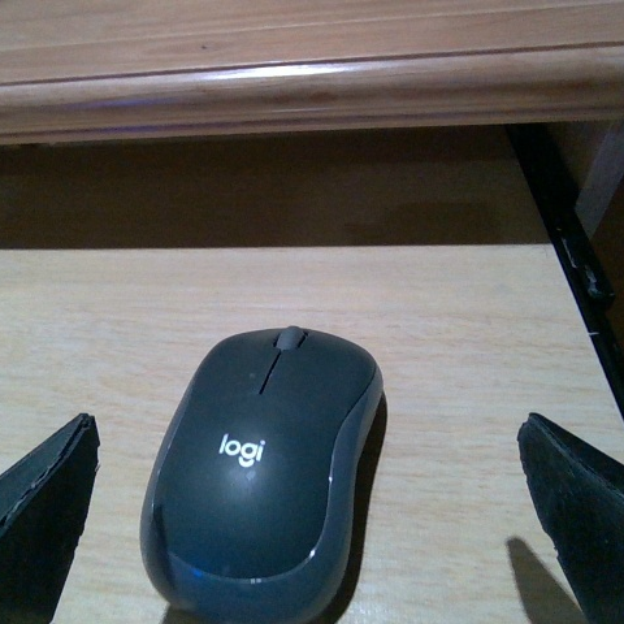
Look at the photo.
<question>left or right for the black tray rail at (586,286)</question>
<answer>right</answer>
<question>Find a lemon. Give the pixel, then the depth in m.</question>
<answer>No lemon in view, so I can't say.</answer>
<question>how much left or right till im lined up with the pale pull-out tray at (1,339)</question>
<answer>left: 0.119 m</answer>
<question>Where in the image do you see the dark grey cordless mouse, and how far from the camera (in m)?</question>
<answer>(264,468), 0.123 m</answer>
